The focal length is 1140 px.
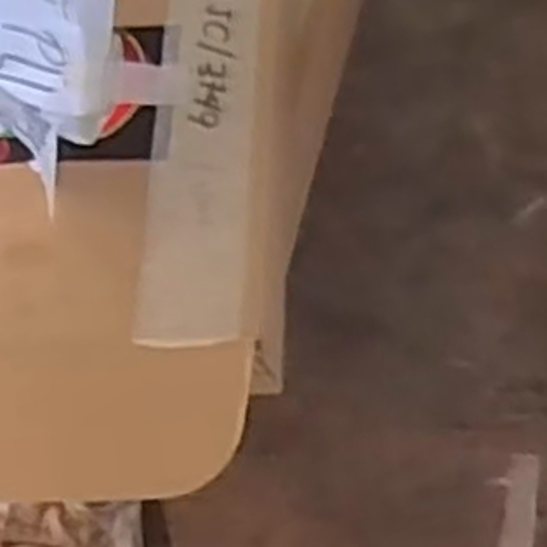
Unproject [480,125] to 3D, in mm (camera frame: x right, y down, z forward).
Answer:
(129, -92, 704)

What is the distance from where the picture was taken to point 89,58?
58.9cm

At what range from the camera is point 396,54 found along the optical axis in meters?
0.732

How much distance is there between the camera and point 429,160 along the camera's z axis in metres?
0.701

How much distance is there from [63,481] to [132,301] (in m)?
0.084

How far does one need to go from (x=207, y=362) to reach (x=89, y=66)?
0.569ft

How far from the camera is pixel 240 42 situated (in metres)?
0.585

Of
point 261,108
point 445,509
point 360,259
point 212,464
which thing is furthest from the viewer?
point 360,259

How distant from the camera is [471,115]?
27.91 inches

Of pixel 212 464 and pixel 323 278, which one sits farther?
pixel 323 278

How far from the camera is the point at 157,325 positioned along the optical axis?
0.526m

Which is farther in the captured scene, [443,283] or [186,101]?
[443,283]

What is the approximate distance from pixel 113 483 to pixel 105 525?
14.5cm

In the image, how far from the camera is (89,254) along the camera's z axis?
55.0 centimetres

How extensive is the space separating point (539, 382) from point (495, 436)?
39 mm

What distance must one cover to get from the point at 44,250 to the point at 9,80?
0.286 ft

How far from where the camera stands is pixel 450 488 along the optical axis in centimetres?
62.9

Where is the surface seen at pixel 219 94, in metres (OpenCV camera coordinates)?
(-0.027, -0.090, 0.574)

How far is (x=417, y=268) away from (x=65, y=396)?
24.2 centimetres

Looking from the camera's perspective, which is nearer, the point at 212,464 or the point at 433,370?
the point at 212,464

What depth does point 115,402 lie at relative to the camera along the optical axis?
52.2 centimetres

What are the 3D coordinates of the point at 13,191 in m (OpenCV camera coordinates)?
(-0.128, -0.041, 0.572)

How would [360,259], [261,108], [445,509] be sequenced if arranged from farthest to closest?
[360,259] > [445,509] > [261,108]
